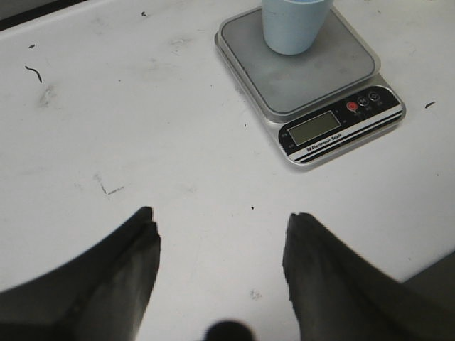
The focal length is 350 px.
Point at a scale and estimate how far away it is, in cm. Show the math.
Location: (323, 101)
Edges: (255, 107), (363, 41)
Size in the image = sqrt((363 - 255)**2 + (107 - 41)**2) = 127 px
Actual size ~ 14.8 cm
Distance from the camera = focal length * actual size / size in the image = 350 * 14.8 / 127 = 40.8 cm
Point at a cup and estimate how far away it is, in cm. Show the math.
Location: (293, 23)
Edges: (263, 27), (320, 27)
Size in the image = 320 - 263 = 57 px
Actual size ~ 5.9 cm
Distance from the camera = focal length * actual size / size in the image = 350 * 5.9 / 57 = 36.2 cm
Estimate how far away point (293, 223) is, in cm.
11.6
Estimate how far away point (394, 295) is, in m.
0.073
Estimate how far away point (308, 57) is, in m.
0.389
